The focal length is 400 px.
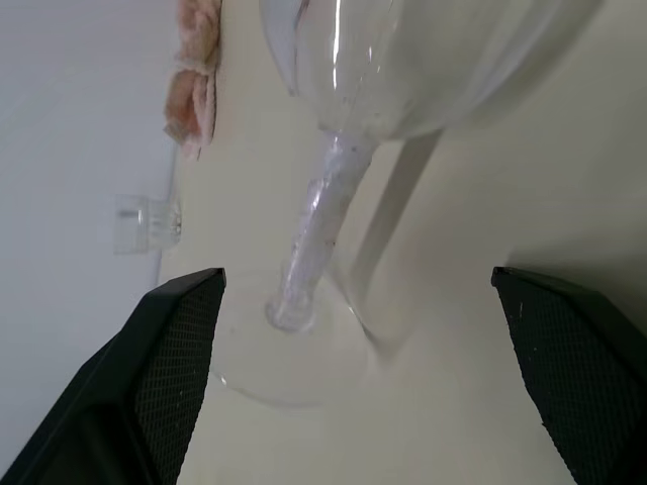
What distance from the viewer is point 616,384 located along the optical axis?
61 mm

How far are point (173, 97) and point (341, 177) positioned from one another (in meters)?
0.375

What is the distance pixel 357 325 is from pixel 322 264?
6.3 cm

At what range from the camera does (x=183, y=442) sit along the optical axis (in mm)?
72

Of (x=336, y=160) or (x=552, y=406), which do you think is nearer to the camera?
(x=552, y=406)

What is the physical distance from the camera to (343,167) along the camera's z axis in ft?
0.371

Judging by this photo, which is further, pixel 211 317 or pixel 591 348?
pixel 211 317

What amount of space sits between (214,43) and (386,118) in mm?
358

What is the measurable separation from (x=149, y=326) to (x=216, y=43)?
411 millimetres

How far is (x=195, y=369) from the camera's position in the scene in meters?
0.078

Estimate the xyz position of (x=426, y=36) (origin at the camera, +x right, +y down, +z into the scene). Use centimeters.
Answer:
(2.9, -5.4, 10.5)

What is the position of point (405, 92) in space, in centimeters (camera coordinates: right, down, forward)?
(2.4, -4.1, 10.8)

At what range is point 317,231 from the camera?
121mm

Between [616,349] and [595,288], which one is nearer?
[616,349]

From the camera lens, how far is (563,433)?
0.243 ft

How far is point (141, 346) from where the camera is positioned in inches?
2.44

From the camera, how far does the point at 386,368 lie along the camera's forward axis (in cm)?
16.2
